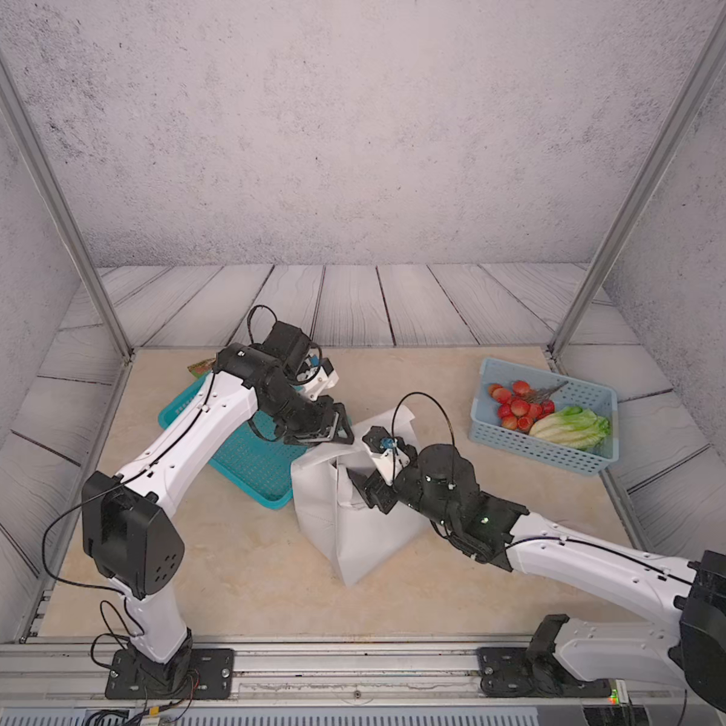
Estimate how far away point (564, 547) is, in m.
0.525
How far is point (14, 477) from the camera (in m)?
0.818
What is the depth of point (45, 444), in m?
0.911
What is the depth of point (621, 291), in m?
1.022
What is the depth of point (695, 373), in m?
0.823
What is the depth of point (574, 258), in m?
1.067
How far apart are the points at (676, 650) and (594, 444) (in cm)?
58.4
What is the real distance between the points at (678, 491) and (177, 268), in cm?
114.4
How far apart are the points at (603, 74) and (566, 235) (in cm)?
31.5
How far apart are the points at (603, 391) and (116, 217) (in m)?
1.158
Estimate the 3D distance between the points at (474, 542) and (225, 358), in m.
0.399
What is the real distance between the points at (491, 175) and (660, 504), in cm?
73.8
